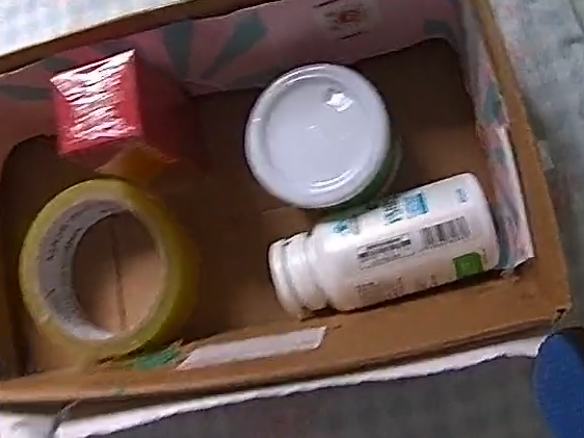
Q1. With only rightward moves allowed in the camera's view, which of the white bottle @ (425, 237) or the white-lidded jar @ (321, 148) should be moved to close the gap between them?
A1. the white-lidded jar

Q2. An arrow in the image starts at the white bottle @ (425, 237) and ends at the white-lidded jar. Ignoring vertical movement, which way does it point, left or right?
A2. left

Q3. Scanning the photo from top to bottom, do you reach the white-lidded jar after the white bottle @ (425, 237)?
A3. no

